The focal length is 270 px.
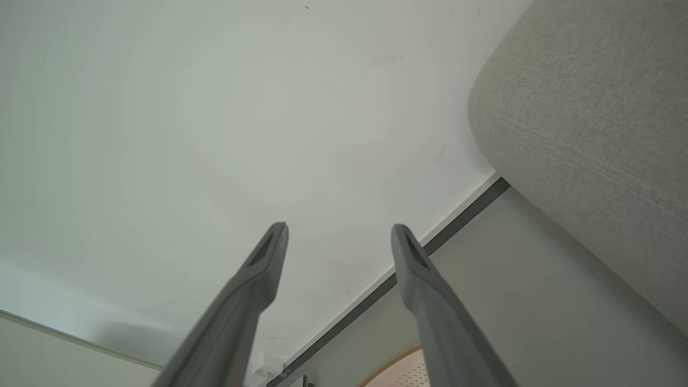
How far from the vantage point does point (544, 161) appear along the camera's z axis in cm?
25.8

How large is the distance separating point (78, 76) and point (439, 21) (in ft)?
2.25

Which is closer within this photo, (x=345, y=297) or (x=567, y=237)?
(x=567, y=237)

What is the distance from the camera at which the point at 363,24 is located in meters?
0.45

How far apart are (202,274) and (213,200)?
265 mm

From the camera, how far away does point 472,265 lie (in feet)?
2.07

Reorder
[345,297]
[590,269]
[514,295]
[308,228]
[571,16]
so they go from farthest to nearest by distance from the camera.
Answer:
[345,297], [308,228], [514,295], [590,269], [571,16]

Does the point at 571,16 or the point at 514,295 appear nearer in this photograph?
the point at 571,16

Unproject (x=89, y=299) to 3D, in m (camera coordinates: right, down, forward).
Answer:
(-0.813, 0.274, 0.802)

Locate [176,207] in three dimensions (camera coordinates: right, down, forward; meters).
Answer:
(-0.411, -0.018, 0.639)

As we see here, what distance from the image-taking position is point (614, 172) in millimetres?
185

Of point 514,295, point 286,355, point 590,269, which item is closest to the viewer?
point 590,269

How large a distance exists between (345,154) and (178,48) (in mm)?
370

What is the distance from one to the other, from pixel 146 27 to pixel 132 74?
0.301 feet

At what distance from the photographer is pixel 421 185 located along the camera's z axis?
0.63 m

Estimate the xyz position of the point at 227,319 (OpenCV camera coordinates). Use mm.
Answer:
(-30, 27, 67)

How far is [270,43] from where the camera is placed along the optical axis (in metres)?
0.47

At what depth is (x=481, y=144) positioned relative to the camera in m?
0.41

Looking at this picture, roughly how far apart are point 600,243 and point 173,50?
0.68 m

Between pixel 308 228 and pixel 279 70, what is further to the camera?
pixel 308 228

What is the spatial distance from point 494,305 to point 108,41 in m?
0.90

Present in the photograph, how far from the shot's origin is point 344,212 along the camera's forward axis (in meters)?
0.67

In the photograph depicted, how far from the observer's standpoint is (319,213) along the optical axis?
0.66 m
